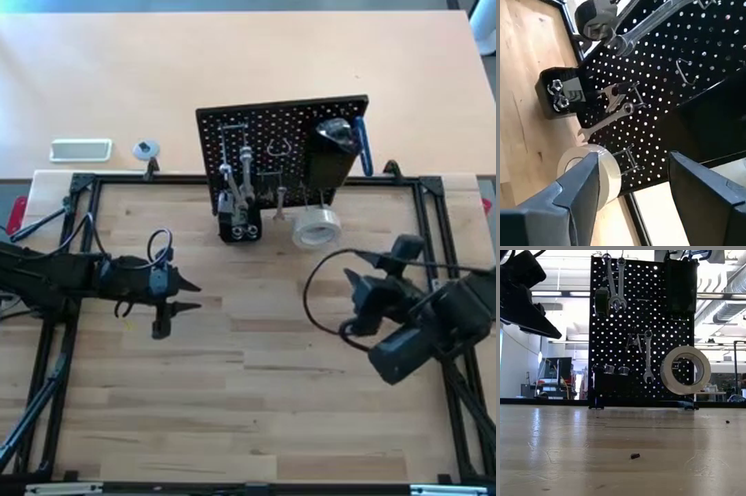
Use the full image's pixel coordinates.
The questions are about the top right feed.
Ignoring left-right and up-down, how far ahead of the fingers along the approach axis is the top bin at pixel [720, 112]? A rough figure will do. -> 15 centimetres
